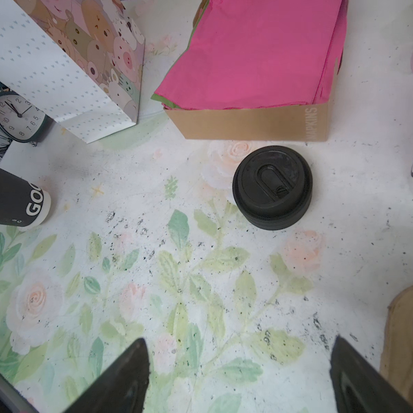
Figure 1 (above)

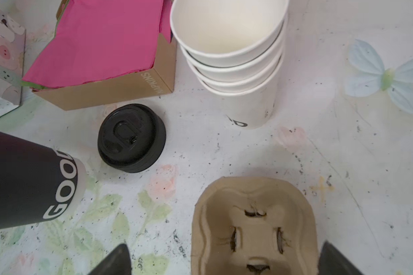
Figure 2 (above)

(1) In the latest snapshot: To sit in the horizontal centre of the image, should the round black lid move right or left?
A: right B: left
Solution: A: right
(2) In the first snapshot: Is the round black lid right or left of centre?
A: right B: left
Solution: A: right
